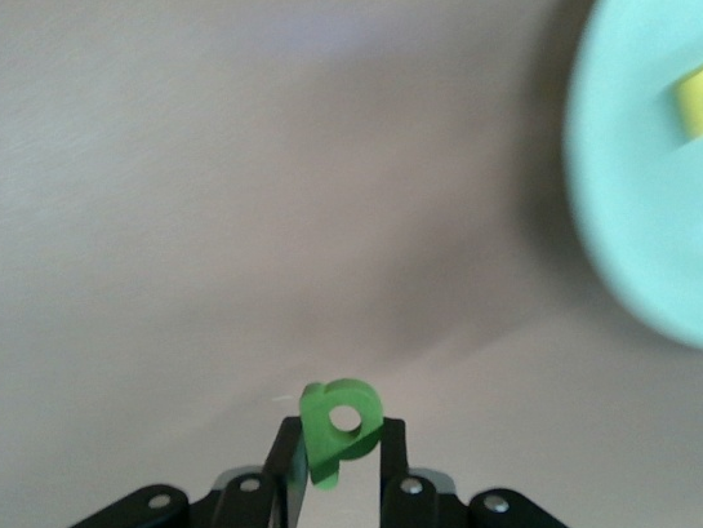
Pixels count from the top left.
the round bowl at pixel x=666, y=202 depth value (cm): 18.9
camera depth of point x=187, y=87 (cm): 17.9
point x=81, y=103 camera distance (cm): 18.0
depth to point x=294, y=162 (cm): 18.9
sensor-to-point x=143, y=192 distance (cm): 19.1
point x=346, y=329 depth value (cm): 21.3
point x=227, y=169 vs point x=373, y=380 closest: point x=227, y=169
3D distance between the round bowl at pixel x=666, y=202 and point x=373, y=380 (cm): 14.1
